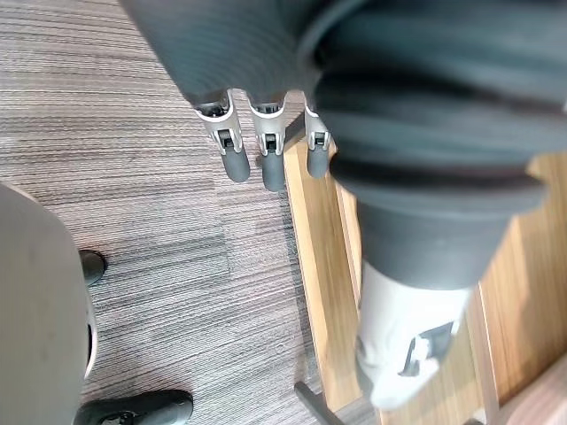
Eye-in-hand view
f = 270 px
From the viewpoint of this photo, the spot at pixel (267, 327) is 23.0 inches away.
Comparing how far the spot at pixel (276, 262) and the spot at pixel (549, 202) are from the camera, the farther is the spot at pixel (276, 262).
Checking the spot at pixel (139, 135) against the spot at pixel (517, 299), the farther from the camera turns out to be the spot at pixel (139, 135).
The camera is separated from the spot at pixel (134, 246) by 19.1 inches.
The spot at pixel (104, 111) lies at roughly 18.8 inches from the camera.
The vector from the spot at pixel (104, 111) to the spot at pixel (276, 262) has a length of 17.2 inches.
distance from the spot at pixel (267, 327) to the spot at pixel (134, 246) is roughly 12.4 inches
